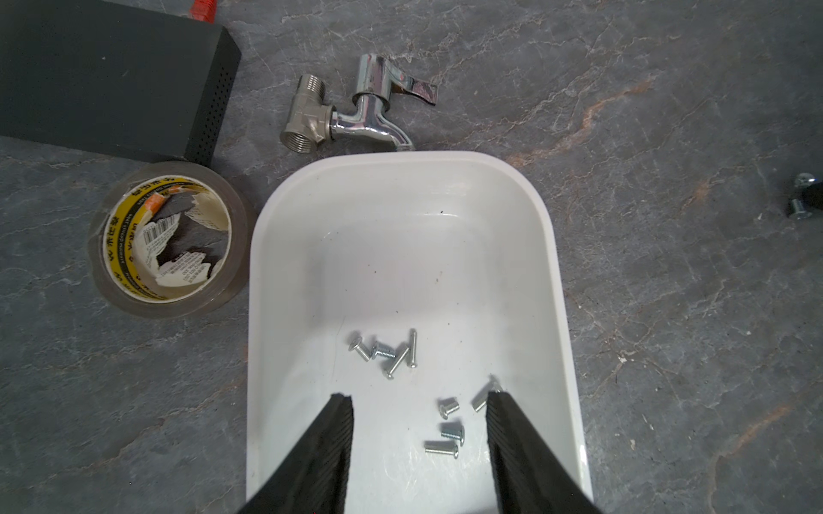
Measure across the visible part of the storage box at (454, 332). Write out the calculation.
True size ≈ 16.3 cm
Edge pixels: (248, 332), (569, 332)
Size in the image = 569 − 248 = 321 px
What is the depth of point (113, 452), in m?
0.185
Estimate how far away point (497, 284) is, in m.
0.210
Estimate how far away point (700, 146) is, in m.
0.253
